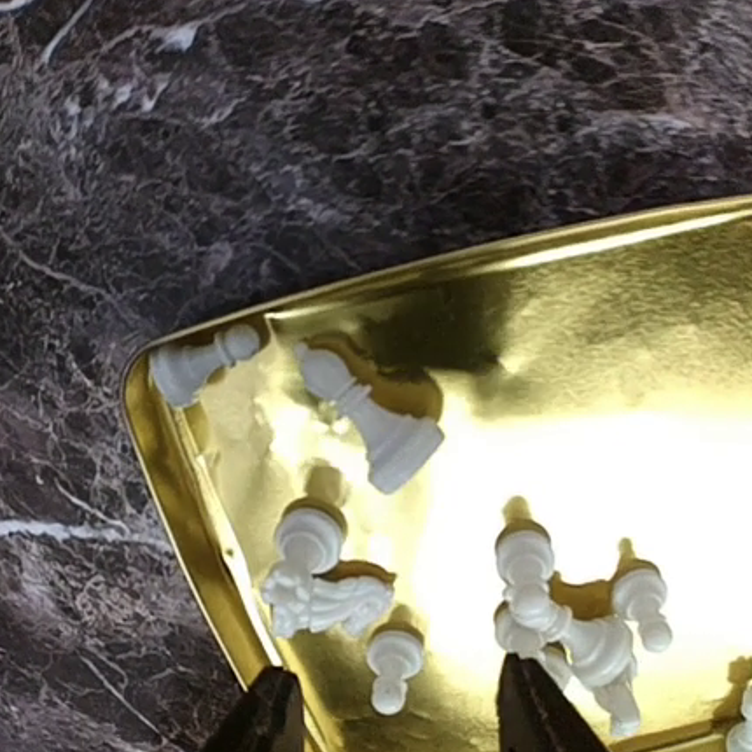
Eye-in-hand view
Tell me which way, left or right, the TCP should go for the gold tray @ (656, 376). Right.
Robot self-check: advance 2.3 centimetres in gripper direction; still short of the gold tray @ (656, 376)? Yes.
